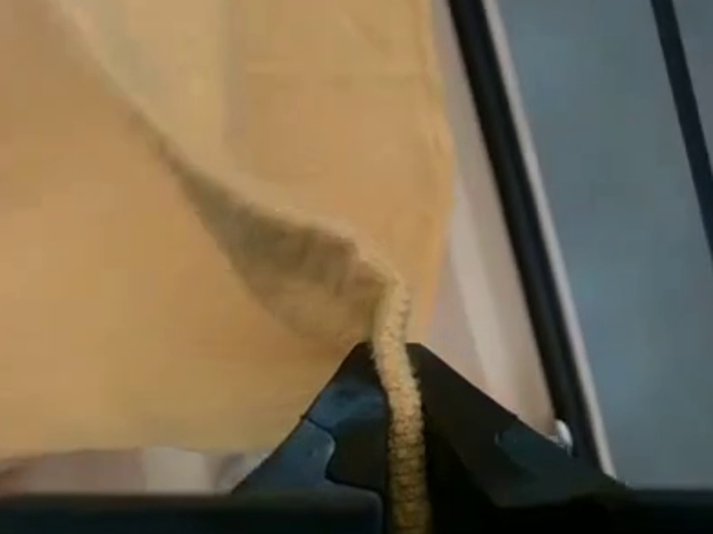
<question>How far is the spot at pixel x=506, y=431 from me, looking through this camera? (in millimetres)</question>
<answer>72</answer>
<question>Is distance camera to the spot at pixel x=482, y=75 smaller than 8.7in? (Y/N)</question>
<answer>N</answer>
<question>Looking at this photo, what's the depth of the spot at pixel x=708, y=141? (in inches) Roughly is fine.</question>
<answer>64</answer>
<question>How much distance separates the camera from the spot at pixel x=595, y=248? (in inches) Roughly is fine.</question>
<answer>58</answer>
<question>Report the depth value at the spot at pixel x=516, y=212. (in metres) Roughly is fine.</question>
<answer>0.47</answer>
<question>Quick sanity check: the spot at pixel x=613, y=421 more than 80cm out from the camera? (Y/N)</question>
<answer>Y</answer>
